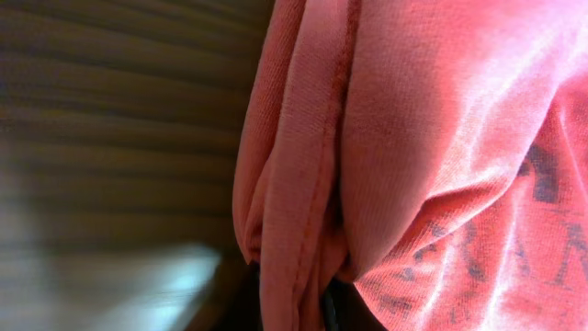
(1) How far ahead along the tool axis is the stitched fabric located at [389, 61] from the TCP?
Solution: Around 3.2cm
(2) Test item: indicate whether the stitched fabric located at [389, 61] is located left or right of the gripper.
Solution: Right
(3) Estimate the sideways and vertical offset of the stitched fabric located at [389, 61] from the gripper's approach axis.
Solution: 3.1cm right, then 6.0cm up
